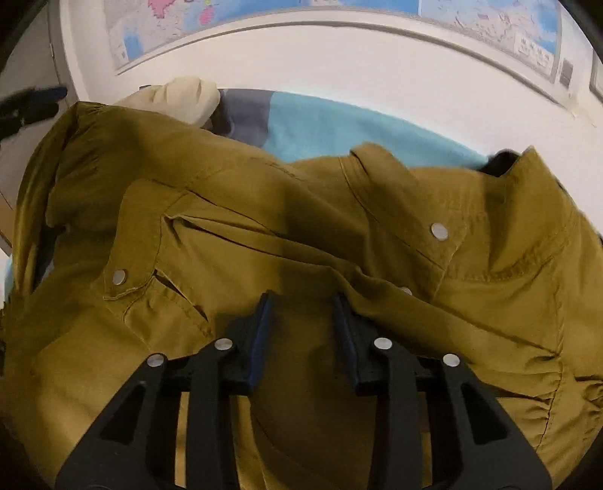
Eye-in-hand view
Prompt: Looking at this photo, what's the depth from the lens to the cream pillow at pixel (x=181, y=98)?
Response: 9 in

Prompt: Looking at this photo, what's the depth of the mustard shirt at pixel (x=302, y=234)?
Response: 5 in

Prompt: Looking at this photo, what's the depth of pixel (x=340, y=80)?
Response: 8 in

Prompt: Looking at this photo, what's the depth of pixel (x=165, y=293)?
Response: 5 in

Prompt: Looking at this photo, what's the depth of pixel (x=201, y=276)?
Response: 5 in

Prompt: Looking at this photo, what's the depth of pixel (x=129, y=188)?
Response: 5 in

